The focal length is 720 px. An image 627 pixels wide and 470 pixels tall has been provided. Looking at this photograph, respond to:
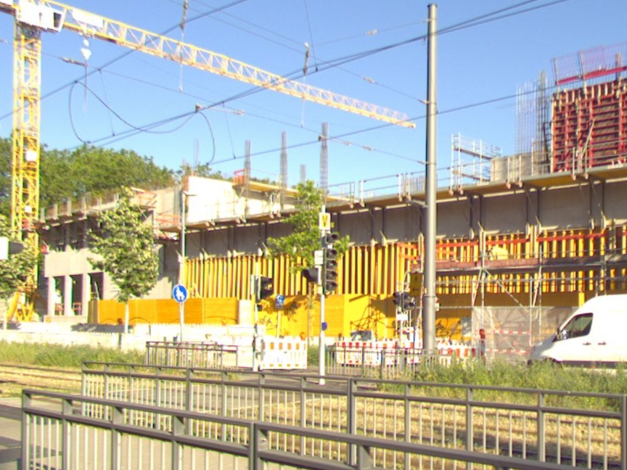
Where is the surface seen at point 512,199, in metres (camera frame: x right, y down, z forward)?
(9.10, -1.62, 32.44)

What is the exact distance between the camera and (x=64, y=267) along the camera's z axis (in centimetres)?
7004

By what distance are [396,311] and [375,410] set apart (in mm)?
21597

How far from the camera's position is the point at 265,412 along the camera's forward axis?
39.2 ft

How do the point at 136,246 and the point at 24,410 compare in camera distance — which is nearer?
the point at 24,410

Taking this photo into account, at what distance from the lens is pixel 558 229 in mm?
31532

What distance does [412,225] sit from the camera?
36665mm

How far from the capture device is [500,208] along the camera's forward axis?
32922 mm

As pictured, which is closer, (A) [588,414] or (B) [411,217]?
(A) [588,414]

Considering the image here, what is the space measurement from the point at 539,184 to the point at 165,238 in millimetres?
29405

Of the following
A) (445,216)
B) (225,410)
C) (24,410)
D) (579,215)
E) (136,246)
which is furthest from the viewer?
(445,216)

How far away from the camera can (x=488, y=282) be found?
33.1 metres

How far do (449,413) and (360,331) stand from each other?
66.5 feet

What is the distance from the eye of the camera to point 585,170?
28.0 metres

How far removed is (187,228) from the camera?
5053 cm

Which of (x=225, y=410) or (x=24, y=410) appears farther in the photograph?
(x=225, y=410)

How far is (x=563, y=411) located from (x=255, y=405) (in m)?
5.44

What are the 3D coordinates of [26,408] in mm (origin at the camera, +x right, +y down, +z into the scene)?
(-4470, 2680, 11895)

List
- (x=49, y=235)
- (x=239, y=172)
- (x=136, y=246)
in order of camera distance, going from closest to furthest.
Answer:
(x=136, y=246)
(x=239, y=172)
(x=49, y=235)

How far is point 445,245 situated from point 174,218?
2528 cm

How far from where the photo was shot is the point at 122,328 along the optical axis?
34.0 m

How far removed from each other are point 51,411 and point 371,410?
5002mm

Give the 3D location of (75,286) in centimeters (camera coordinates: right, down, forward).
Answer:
(-2327, 516, 7541)
